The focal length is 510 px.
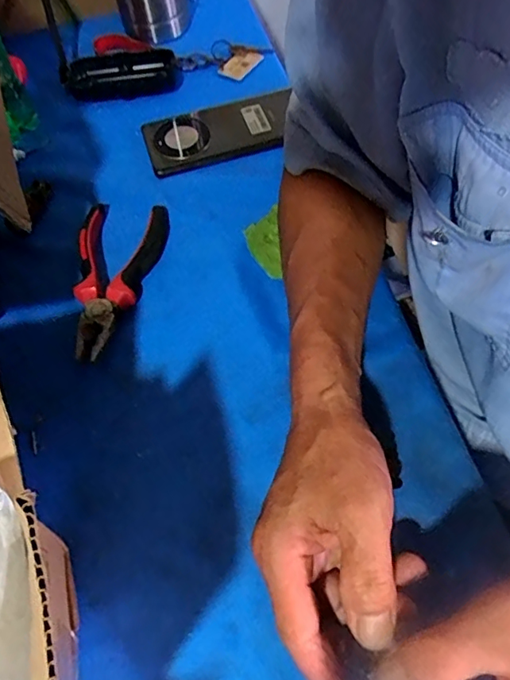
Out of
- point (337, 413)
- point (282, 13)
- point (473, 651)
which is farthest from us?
point (282, 13)

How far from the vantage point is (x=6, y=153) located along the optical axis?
601 mm

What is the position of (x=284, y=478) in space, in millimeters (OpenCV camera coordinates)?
(16, 74, 269)

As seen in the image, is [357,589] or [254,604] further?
[254,604]

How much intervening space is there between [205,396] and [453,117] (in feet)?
0.779

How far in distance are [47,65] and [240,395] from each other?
1.413 ft

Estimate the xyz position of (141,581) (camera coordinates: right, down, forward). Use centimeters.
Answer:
(-7.1, 14.9, 31.4)

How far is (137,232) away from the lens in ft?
1.459

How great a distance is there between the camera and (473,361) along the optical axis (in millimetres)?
382

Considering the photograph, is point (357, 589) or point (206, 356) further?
point (206, 356)

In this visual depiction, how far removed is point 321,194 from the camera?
35.5cm

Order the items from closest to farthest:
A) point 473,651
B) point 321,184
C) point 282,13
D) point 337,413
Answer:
1. point 473,651
2. point 337,413
3. point 321,184
4. point 282,13

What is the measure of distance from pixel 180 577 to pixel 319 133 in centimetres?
30.1

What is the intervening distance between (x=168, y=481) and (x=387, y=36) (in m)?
0.292

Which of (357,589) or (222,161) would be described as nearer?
(357,589)

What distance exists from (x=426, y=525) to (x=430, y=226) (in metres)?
0.183

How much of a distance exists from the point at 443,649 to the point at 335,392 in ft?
0.424

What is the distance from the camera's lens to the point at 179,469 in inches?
13.63

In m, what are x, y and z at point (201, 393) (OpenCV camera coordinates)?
(-0.039, 0.039, 0.372)

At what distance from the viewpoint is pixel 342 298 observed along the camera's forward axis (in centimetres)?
33.4

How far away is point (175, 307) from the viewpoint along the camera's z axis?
1.331 feet

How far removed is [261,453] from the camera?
0.344 m

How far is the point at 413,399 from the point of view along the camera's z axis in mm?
362
